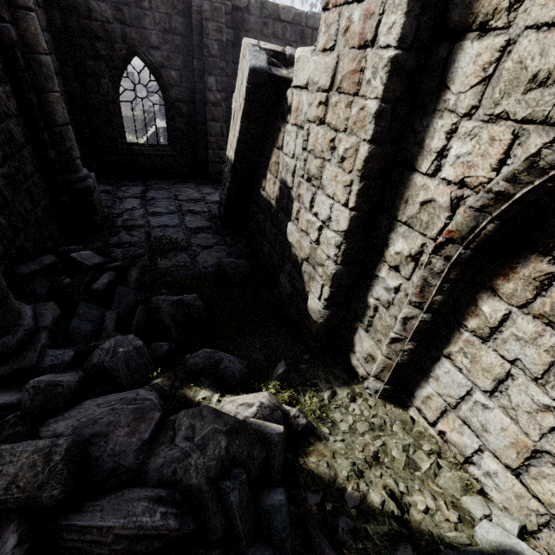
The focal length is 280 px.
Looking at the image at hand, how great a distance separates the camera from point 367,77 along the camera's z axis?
243cm

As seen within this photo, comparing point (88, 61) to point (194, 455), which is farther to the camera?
point (88, 61)

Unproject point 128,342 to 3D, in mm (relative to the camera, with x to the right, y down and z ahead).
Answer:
(-1627, 707, 3035)

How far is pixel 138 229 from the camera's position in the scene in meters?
7.59

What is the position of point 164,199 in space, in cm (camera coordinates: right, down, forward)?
(-389, -270, 953)

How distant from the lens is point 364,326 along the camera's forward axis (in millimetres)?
3467

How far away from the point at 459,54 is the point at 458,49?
33mm

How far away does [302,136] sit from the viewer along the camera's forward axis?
13.8 feet

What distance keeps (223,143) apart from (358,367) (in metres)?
10.1

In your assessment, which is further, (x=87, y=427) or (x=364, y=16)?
(x=364, y=16)

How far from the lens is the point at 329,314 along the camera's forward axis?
367 centimetres

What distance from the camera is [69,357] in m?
2.94

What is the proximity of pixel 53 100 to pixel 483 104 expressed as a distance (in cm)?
755

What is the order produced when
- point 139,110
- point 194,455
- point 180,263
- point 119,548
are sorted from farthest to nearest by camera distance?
point 139,110 → point 180,263 → point 194,455 → point 119,548

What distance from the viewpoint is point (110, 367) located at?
275 centimetres

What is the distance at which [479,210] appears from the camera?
2.07m

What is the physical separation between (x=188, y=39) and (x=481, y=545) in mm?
13266

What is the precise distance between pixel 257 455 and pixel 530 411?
2.16 metres

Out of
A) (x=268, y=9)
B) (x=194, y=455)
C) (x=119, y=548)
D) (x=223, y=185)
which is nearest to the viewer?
(x=119, y=548)

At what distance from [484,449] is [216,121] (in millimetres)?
11591

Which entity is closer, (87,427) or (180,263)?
(87,427)

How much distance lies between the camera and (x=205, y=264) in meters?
6.54

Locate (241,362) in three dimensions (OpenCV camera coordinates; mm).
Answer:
(-454, 1077, 3500)
